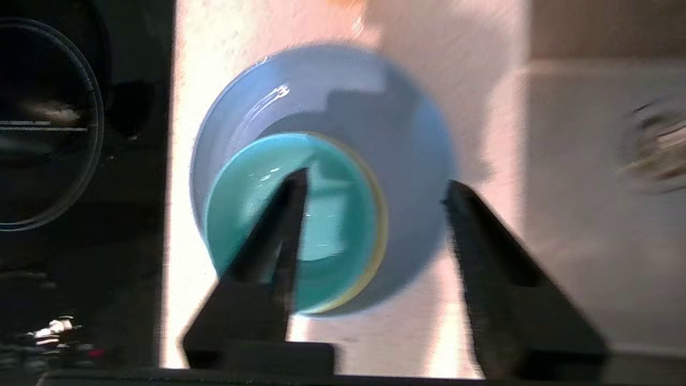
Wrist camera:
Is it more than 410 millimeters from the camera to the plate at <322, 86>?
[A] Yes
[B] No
B
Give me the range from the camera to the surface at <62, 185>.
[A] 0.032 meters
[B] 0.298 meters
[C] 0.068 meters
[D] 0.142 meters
B
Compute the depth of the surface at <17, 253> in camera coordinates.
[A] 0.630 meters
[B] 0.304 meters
B
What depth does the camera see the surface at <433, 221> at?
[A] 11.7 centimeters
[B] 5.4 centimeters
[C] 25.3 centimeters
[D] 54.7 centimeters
C
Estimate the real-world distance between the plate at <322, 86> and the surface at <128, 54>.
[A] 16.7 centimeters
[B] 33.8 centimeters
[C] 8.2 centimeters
A
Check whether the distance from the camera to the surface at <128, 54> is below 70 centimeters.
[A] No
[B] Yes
B
